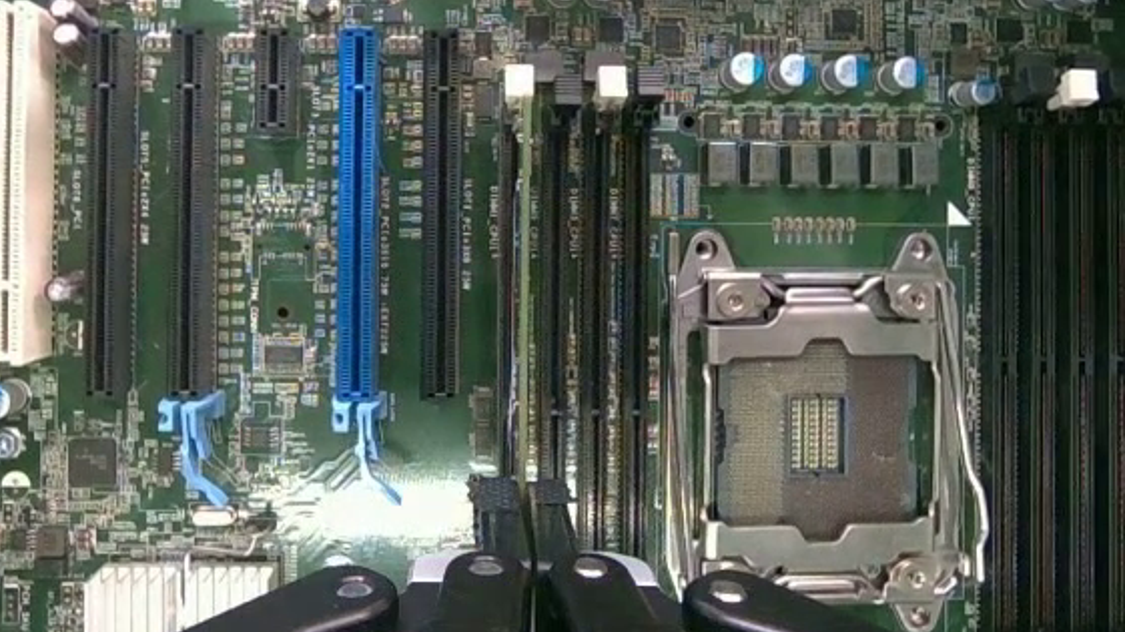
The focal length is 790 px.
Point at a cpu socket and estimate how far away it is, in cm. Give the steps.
Location: (829, 480)
Endpoints: (671, 430), (966, 433)
Size in pixels = √((966 - 671)² + (433 - 430)²) = 295 px
Actual size ≈ 7.6 cm
Distance from the camera = focal length × actual size / size in pixels = 790 × 7.6 / 295 = 20.4 cm
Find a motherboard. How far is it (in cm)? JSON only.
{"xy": [400, 191], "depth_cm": 20.1}
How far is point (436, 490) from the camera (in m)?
0.199
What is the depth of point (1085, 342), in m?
0.203
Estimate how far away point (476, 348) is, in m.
0.200
